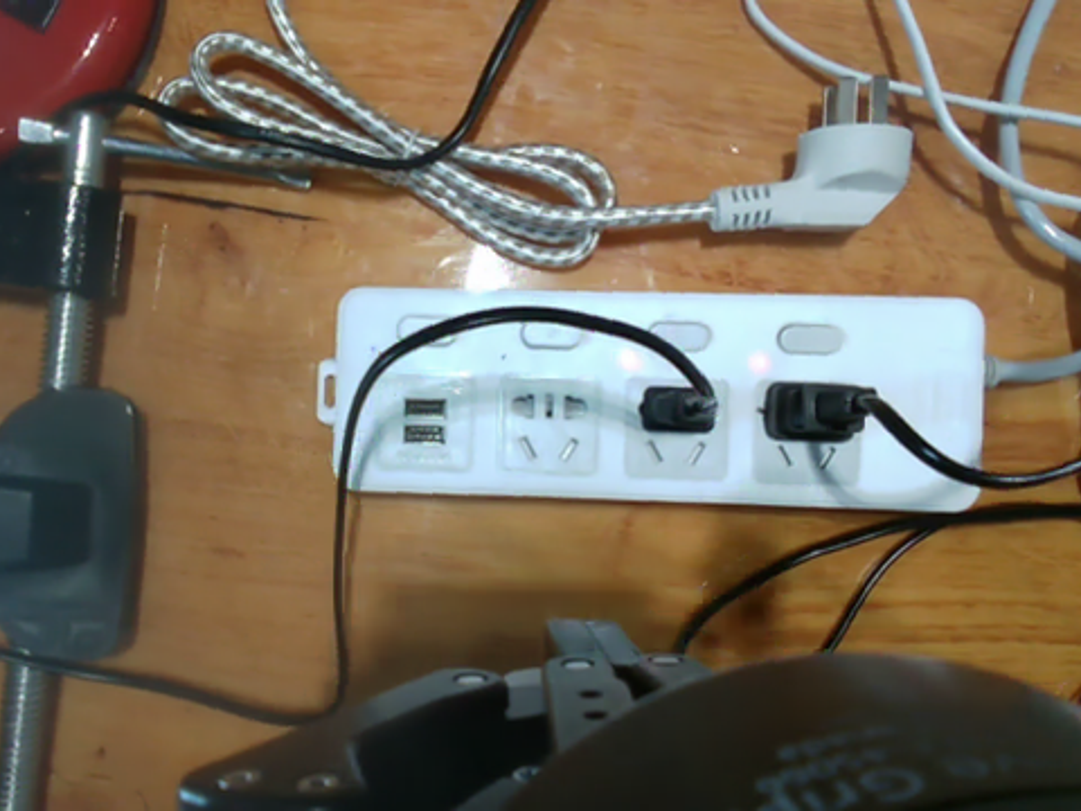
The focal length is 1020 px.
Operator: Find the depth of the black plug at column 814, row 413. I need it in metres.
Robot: 0.321m
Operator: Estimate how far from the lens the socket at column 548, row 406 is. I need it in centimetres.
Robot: 34.4cm
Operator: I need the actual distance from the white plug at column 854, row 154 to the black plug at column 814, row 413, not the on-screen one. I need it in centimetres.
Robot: 8.9cm
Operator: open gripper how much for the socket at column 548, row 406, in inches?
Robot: 1.3in
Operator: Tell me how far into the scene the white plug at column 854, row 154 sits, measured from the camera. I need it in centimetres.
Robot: 33.8cm
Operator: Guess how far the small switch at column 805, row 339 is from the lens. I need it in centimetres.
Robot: 33.9cm
